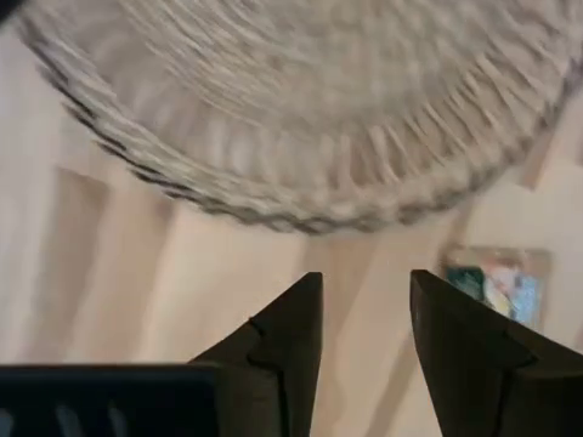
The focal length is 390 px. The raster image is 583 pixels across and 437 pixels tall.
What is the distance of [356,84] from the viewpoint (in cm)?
24.1

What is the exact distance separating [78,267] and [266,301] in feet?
0.422

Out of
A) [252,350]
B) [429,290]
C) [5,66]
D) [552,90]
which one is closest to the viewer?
[252,350]

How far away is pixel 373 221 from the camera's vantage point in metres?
0.255

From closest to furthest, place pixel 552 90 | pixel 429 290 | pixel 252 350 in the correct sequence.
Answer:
pixel 252 350
pixel 429 290
pixel 552 90

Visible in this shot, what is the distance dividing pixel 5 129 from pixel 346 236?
8.91 inches

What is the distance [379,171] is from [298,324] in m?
0.190

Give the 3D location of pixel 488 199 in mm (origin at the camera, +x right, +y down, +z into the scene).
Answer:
(132, -13, 250)

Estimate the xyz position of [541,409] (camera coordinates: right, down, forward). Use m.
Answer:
(0.033, 0.025, 0.048)

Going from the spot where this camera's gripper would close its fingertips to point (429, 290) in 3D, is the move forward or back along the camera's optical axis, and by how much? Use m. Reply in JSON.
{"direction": "back", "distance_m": 0.020}

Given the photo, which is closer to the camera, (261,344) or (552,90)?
(261,344)

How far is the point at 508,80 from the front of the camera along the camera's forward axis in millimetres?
233

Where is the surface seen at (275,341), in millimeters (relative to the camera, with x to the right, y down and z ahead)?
(-3, 21, 67)

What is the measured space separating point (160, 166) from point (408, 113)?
6.31 inches

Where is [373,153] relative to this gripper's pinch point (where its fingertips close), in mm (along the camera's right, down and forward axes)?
(31, -62, 140)

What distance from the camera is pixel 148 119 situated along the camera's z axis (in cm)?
25.4

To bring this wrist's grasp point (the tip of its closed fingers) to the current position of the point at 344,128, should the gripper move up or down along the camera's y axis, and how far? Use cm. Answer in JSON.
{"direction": "up", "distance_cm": 7.7}

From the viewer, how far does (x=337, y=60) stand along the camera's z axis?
0.239 metres

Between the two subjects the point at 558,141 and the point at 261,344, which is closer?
the point at 261,344

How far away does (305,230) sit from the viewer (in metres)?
0.261

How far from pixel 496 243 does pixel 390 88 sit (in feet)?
0.416

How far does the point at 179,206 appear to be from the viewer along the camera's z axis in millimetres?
267

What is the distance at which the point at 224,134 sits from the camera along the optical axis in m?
0.253

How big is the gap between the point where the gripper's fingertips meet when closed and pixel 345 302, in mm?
169

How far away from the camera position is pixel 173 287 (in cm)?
27.8

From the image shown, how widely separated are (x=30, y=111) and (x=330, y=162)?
190 mm

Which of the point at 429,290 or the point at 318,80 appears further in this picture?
the point at 318,80
